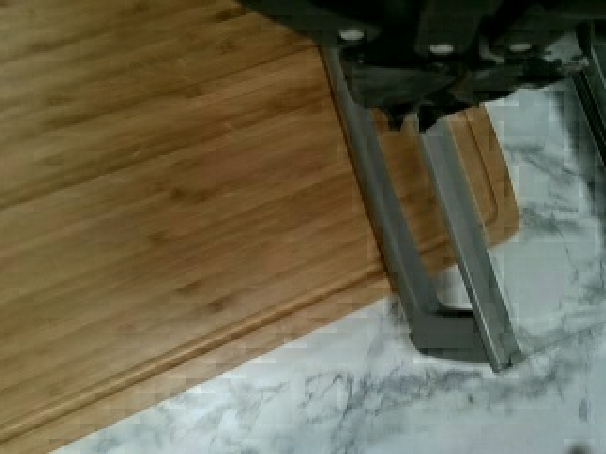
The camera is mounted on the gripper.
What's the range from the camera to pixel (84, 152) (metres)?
about 0.35 m
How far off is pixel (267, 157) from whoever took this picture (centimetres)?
about 37 cm
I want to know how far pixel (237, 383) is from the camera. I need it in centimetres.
about 36 cm
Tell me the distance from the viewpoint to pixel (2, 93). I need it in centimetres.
about 35 cm
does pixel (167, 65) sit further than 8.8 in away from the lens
yes
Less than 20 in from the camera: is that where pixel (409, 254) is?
yes
